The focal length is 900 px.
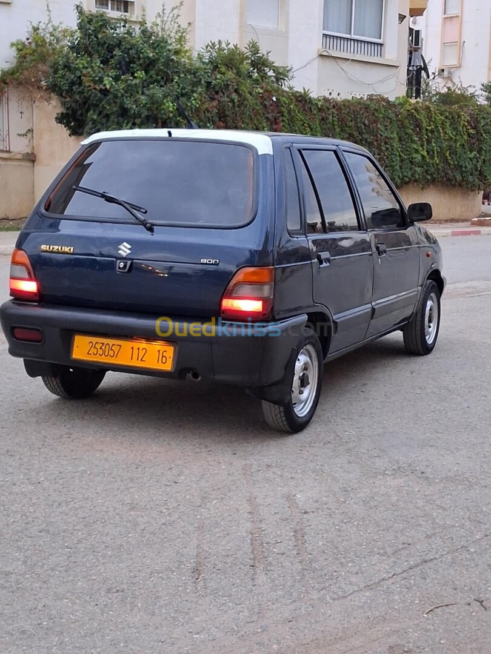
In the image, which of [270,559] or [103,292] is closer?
[270,559]

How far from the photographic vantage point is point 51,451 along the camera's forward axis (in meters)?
4.89

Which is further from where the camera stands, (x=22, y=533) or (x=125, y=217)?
(x=125, y=217)

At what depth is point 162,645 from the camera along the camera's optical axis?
9.65 feet

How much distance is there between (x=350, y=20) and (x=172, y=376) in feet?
78.5

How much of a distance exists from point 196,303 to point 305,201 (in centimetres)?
103

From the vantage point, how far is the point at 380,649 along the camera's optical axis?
296 centimetres

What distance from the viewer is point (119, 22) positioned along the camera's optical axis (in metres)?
18.5

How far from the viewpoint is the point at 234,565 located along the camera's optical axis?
3.54 metres

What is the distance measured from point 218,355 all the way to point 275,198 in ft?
3.08

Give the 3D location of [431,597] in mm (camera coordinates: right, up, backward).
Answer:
(686, -1000, -3316)

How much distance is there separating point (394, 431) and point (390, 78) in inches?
950

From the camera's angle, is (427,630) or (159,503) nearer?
(427,630)

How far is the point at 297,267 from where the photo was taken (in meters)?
5.10

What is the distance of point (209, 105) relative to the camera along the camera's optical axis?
64.2 ft

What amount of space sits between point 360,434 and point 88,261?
1.91 meters

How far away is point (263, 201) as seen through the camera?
4.93 metres

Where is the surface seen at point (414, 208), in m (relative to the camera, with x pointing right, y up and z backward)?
(1.31, 0.92, -6.95)

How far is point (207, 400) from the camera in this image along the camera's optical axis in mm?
6039

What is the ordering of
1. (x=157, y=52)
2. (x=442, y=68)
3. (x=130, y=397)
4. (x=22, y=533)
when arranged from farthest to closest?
(x=442, y=68), (x=157, y=52), (x=130, y=397), (x=22, y=533)

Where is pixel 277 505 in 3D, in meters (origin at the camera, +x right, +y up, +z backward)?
(0.15, -0.84, -4.19)

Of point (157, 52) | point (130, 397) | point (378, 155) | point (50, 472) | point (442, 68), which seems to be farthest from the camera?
point (442, 68)

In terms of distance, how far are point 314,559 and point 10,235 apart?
15543 mm
